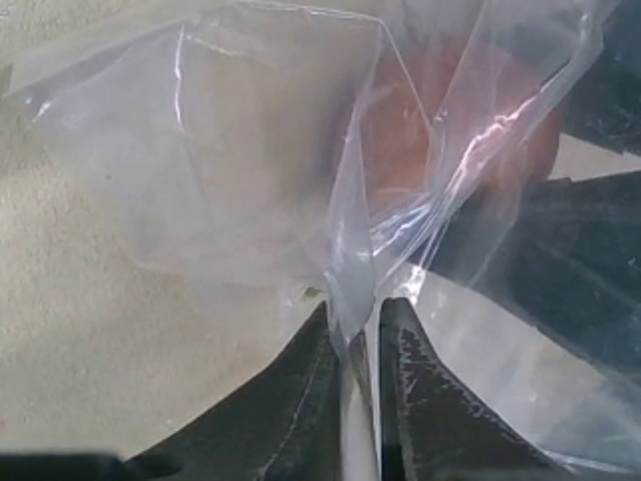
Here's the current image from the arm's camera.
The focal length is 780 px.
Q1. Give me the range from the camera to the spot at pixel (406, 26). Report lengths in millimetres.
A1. 232 millimetres

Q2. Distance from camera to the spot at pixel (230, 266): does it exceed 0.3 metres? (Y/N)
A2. N

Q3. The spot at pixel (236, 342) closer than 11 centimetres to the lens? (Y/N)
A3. N

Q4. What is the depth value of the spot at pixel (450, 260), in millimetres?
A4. 194 millimetres

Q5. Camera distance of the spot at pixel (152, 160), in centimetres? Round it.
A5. 20 centimetres

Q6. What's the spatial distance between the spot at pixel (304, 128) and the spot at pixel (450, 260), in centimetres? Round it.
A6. 6 centimetres

